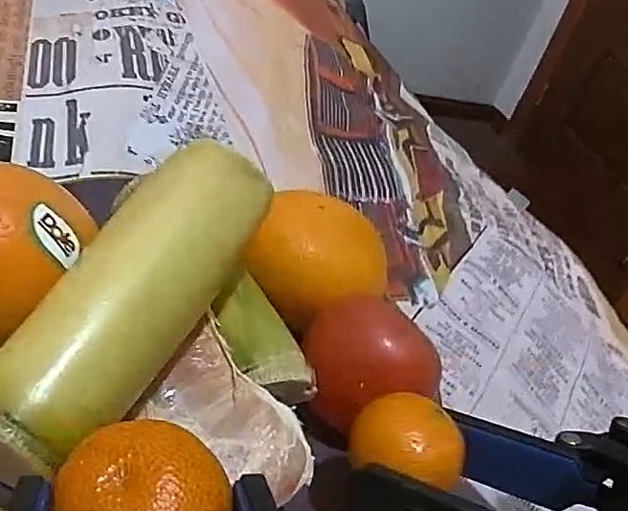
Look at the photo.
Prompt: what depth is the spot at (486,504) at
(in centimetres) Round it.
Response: Roughly 22 centimetres.

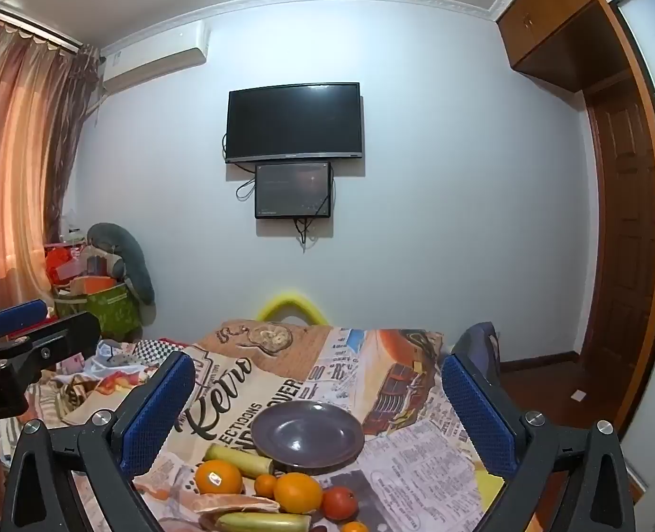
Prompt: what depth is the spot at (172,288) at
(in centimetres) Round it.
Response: Roughly 161 centimetres.

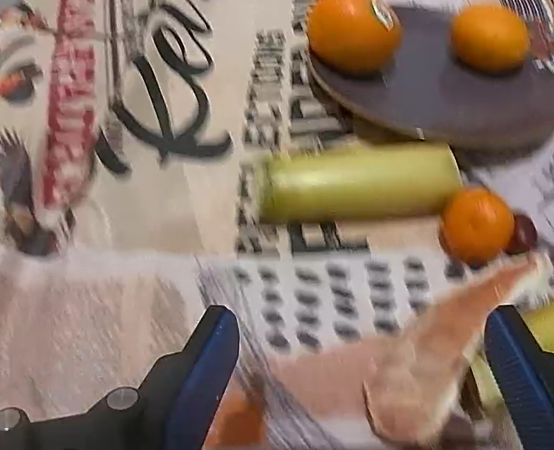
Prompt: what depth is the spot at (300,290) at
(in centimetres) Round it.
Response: Roughly 21 centimetres.

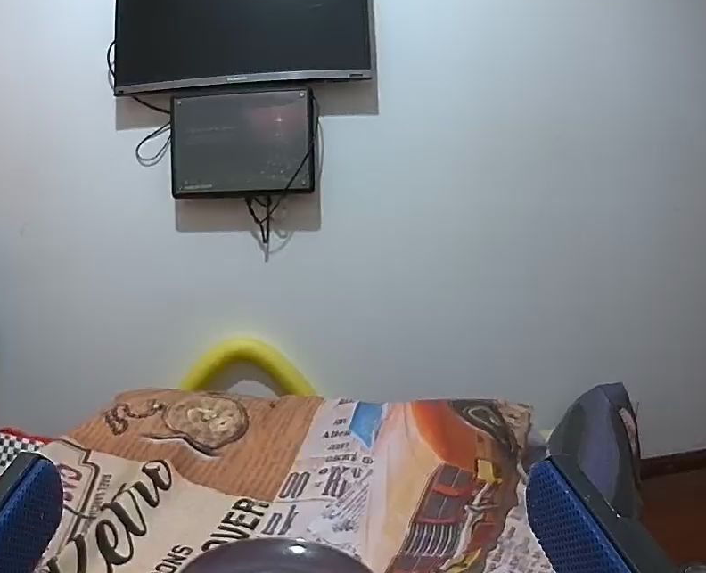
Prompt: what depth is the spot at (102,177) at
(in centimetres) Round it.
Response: Roughly 149 centimetres.

